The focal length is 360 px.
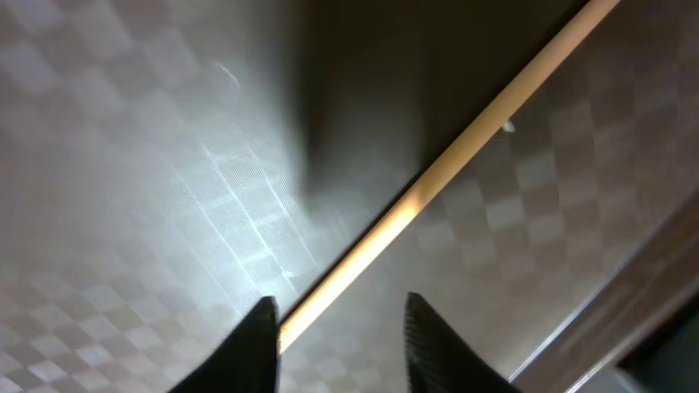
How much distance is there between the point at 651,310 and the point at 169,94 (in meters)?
0.189

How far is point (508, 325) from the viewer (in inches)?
5.94

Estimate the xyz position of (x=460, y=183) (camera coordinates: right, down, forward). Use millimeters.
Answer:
(38, -4, 118)

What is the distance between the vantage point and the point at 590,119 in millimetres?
109

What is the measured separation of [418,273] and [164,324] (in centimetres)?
10.5

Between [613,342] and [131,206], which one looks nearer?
[131,206]

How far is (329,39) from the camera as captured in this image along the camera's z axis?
0.096 m

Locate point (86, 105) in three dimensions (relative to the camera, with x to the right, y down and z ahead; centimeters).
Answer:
(-7.5, -2.6, 10.2)

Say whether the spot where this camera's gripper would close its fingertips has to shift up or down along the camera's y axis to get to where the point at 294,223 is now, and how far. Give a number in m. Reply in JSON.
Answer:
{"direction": "up", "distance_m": 0.025}

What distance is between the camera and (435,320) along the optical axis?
0.262 ft

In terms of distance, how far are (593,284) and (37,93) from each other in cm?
20.3

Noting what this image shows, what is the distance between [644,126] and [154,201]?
0.160 metres

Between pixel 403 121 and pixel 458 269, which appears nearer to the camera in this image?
pixel 403 121

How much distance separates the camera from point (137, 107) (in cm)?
10.3

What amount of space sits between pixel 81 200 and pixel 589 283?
190 millimetres

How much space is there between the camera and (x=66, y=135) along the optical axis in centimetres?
10.6

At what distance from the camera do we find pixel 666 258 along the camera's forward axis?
130 millimetres

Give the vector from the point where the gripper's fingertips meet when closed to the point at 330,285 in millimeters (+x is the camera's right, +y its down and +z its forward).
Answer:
(-6, 0, 40)

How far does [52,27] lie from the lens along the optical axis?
0.303 feet

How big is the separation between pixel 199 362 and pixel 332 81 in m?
0.134

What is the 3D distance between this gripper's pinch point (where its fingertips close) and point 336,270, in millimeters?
39

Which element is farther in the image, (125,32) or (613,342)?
(613,342)

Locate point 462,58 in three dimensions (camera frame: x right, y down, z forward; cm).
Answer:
(3.3, -3.9, 10.0)

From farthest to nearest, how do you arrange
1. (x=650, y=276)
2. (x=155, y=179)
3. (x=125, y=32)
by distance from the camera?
(x=650, y=276) > (x=155, y=179) > (x=125, y=32)

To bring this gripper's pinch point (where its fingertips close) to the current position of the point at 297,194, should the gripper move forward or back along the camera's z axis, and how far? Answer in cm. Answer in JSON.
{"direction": "forward", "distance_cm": 2.3}

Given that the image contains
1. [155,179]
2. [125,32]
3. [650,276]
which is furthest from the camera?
[650,276]

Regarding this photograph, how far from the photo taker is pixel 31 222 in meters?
0.119
